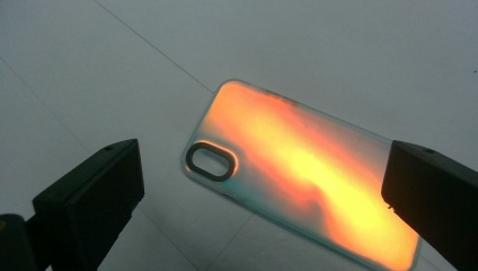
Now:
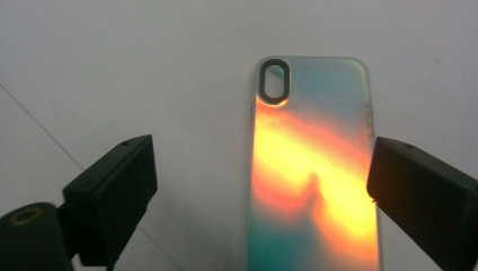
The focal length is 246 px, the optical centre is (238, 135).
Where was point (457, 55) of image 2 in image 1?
out of view
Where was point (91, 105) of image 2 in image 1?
[203, 34]
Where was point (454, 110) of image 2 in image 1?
out of view
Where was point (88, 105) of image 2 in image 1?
[200, 34]
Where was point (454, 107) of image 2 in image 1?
out of view
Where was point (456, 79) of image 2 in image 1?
out of view
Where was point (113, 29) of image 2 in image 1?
out of view
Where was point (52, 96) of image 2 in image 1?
[166, 27]
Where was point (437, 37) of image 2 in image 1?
out of view
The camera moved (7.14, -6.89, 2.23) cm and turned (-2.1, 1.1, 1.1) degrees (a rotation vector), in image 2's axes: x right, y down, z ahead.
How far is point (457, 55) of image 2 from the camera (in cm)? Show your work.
Same point in image 1: out of view, so can't triangulate
Depth by eye ≈ 16.9 cm
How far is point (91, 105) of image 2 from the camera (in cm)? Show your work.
Same point in image 1: (203, 34)
Lens distortion: small
Corrected for the turn = (203, 34) rotated by (2.1, -1.1, -1.1) degrees = (196, 24)
Disparity in x = 196 - 91 = 105 px
Pixels from centre = 196 - 238 = -42 px
Depth = (focal length * move right - pixels from centre * move ahead) / disparity = (246 * 7.14 - (-42) * 2.23) / 105 = (1756.44 - (-93.66)) / 105 = 1850.1 / 105 = 17.6 cm
